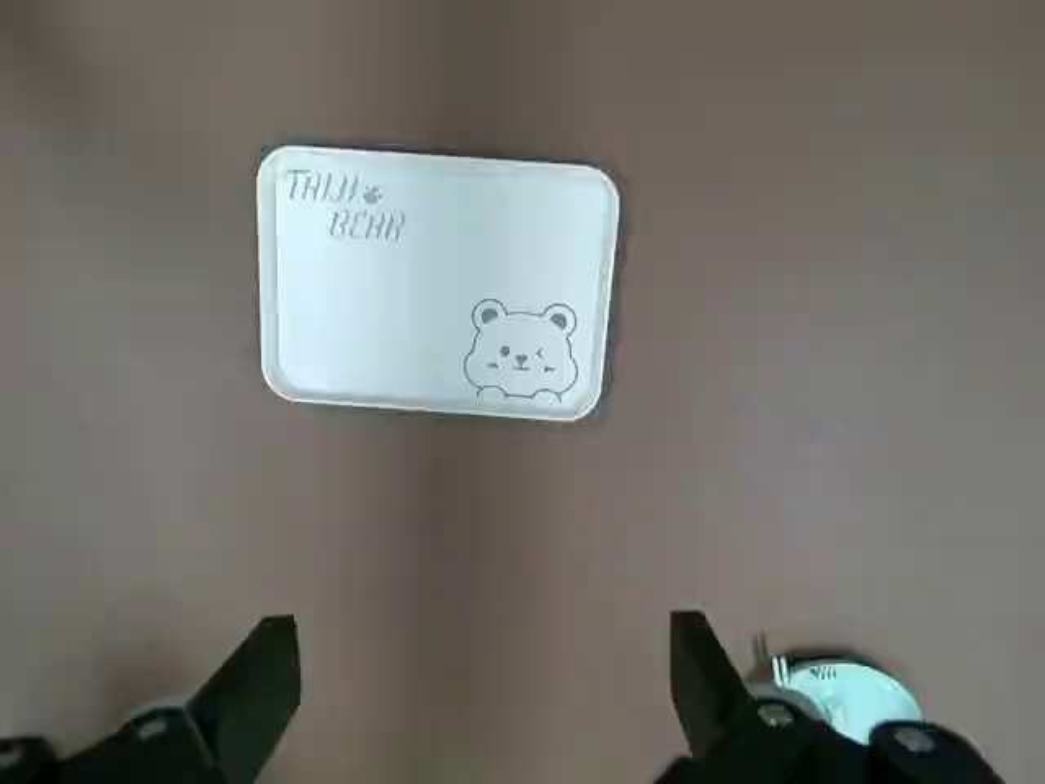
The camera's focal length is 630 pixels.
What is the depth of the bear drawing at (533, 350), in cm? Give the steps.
Actual size: about 9.0 cm
Opposite edges: (473, 347), (572, 352)
Apparent size = sqrt((572 - 473)^2 + (352 - 347)^2) = 99 px
Depth = focal length * actual size / apparent size = 630 * 9.0 / 99 = 57.3 cm
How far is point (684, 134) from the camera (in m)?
0.529
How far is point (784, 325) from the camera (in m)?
0.561
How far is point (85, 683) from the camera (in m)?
0.665
